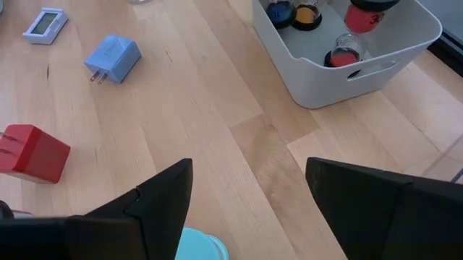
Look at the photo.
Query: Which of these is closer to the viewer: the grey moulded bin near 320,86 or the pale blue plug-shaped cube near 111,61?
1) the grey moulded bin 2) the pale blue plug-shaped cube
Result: 1) the grey moulded bin
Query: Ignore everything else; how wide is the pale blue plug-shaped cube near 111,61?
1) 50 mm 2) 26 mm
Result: 1) 50 mm
